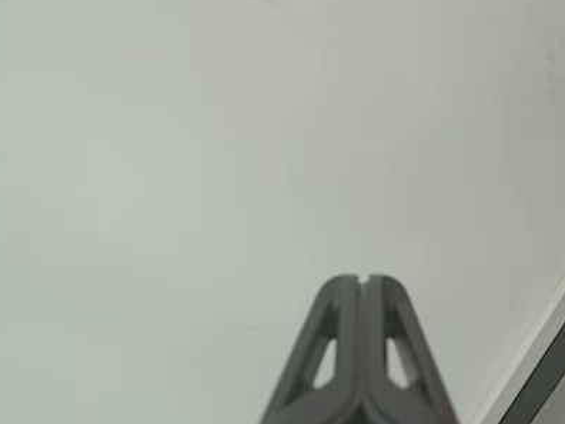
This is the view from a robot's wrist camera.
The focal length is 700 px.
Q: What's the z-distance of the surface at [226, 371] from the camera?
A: about 30.1 inches
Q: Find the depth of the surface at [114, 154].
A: about 26.1 inches
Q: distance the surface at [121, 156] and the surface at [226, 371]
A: about 10.2 inches
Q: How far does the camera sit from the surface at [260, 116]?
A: about 25.6 inches
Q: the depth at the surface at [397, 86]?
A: about 25.1 inches
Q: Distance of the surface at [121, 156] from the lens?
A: about 26.2 inches
